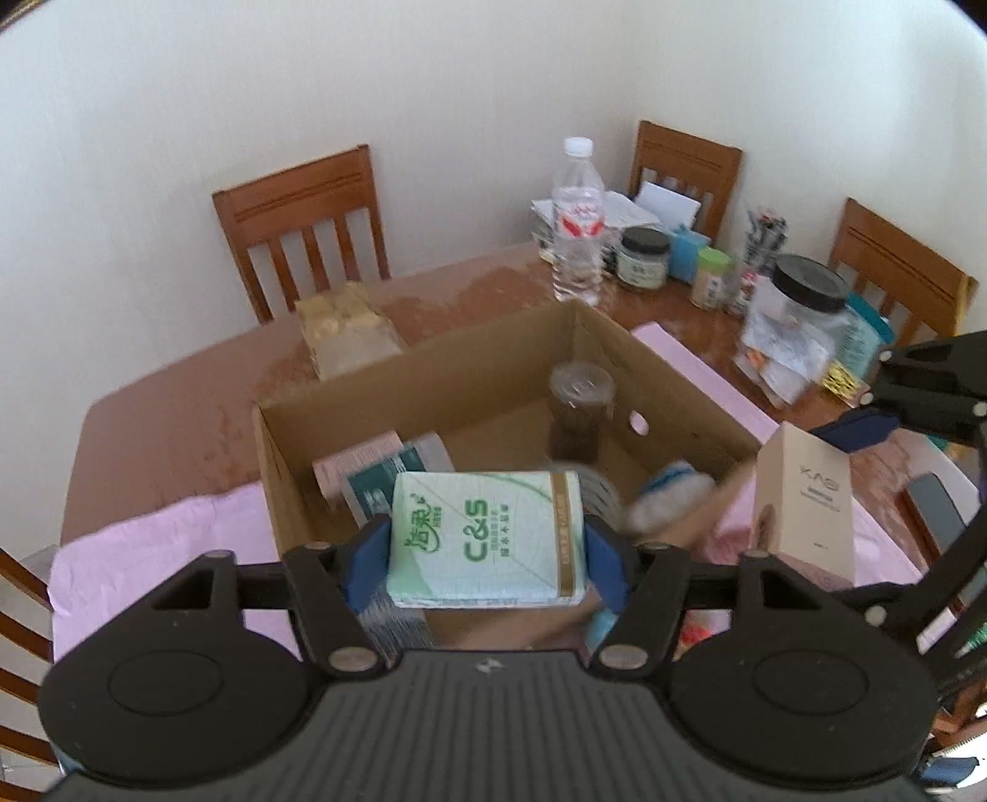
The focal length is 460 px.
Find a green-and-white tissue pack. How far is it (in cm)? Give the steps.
Pixel: (487, 543)
Edge pixels: (485, 472), (486, 609)
Apparent size = √((486 − 485)² + (609 − 472)²) = 137 px
True size ≈ 4.3 cm
Distance from the camera = focal length × true size / apparent size = 460 × 4.3 / 137 = 14.4 cm
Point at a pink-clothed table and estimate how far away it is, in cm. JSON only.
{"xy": [160, 537], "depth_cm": 33.5}
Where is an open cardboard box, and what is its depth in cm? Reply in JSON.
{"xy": [493, 370], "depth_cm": 39.6}
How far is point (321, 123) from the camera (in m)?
0.849
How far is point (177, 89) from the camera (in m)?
0.617
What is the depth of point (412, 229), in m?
1.135
